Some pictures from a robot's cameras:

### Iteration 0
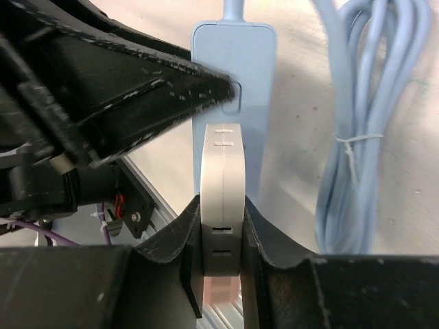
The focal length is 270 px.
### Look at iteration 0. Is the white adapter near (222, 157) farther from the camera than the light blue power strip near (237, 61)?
No


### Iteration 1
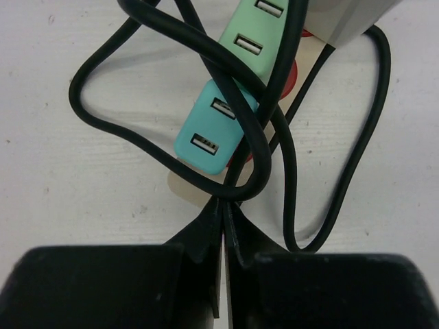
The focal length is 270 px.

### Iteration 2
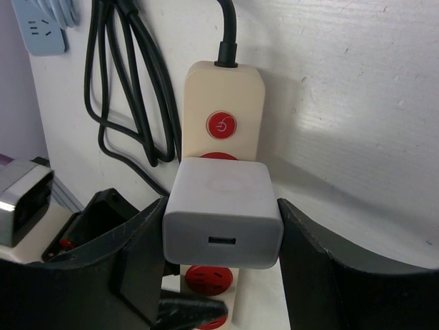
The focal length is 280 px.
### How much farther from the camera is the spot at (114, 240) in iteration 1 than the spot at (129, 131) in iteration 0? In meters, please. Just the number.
0.062

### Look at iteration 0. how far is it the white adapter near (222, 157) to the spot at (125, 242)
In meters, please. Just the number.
0.368

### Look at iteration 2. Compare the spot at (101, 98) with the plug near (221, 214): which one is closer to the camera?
plug near (221, 214)

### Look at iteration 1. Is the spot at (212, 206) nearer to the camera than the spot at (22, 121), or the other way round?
spot at (212, 206)

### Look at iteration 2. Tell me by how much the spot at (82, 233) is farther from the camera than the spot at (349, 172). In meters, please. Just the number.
0.056

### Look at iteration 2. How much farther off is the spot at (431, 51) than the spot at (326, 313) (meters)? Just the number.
0.047

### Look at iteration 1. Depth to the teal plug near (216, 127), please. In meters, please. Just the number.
0.120

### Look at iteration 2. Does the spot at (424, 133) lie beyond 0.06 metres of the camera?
Yes

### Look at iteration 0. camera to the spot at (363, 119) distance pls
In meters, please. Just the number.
0.163

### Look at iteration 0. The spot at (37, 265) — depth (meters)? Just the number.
0.033

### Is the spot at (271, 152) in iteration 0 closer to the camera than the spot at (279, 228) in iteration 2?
No

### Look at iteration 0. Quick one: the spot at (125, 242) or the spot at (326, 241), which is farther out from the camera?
spot at (125, 242)

